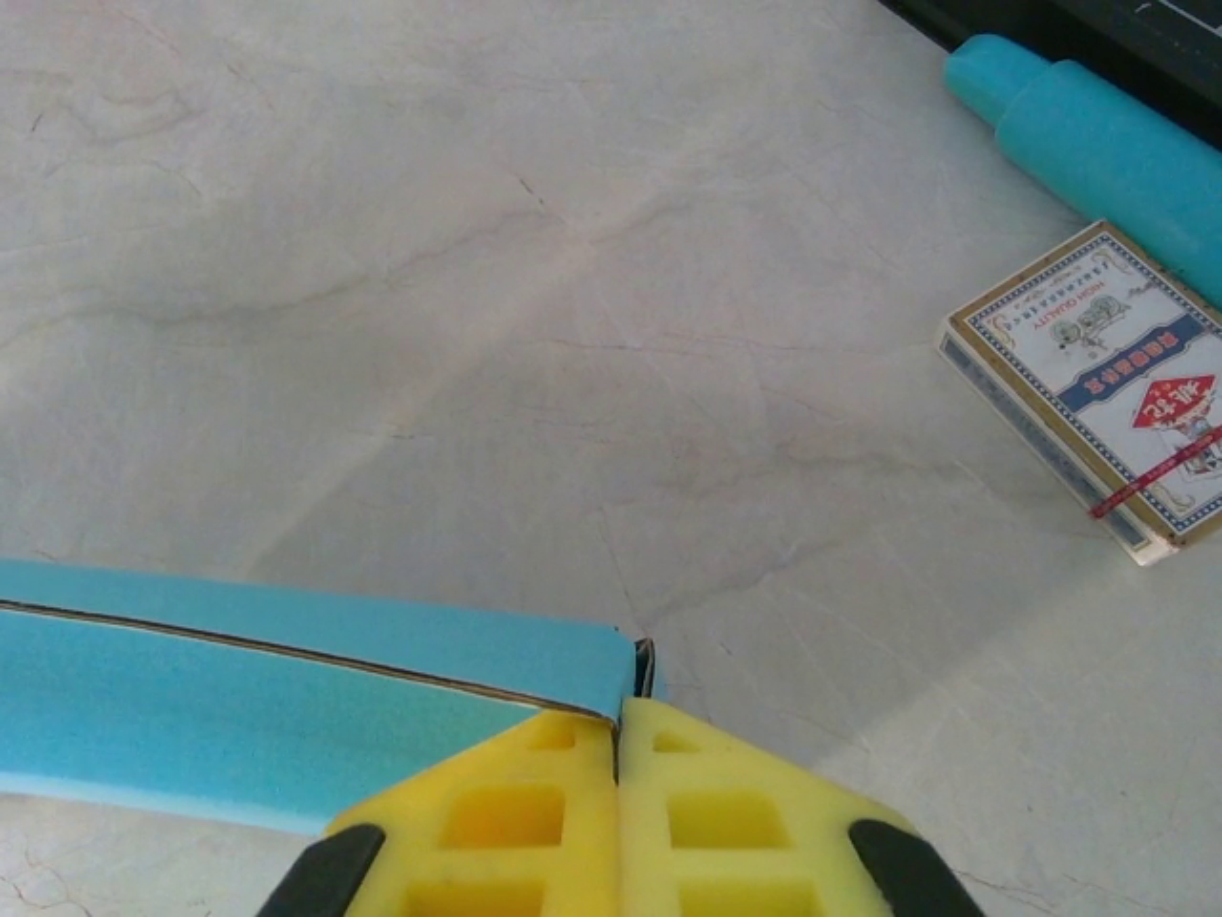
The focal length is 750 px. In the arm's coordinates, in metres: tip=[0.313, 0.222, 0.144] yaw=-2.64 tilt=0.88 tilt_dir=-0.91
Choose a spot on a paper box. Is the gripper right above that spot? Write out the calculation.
Paper box: pixel (289, 690)
Going straight down, the gripper lands at: (700, 767)
Gap right in the image ≈ -0.041 m
Gap up in the image ≈ 0.006 m
Image right, in the arm's axes = (cos(yaw), sin(yaw)) = (cos(-2.64), sin(-2.64)) = (-0.877, -0.481)
Image up, in the arm's axes = (-sin(yaw), cos(yaw)) = (0.481, -0.877)
Move = gap right * image right + gap up * image up = -0.041 * (-0.877, -0.481) + 0.006 * (0.481, -0.877) = (0.039, 0.014) m
Target = tip + move = (0.313, 0.222) + (0.039, 0.014) = (0.352, 0.236) m
Distance to move = sqrt(0.039^2 + 0.014^2) = 0.041 m
Lined up (within 0.02 m)? 0.041 >= 0.02, so no
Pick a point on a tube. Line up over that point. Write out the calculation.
Tube: pixel (1098, 155)
Going straight down, the gripper lands at: (700, 767)
Gap right in the image ≈ 0.134 m
Gap up in the image ≈ 0.171 m
Image right, in the arm's axes = (cos(yaw), sin(yaw)) = (cos(-2.64), sin(-2.64)) = (-0.877, -0.481)
Image up, in the arm's axes = (-sin(yaw), cos(yaw)) = (0.481, -0.877)
Move = gap right * image right + gap up * image up = 0.134 * (-0.877, -0.481) + 0.171 * (0.481, -0.877) = (-0.035, -0.214) m
Target = tip + move = (0.313, 0.222) + (-0.035, -0.214) = (0.278, 0.008) m
Distance to move = sqrt((-0.035)^2 + (-0.214)^2) = 0.217 m
Lined up before moving (within 0.02 m)? 0.217 >= 0.02, so no
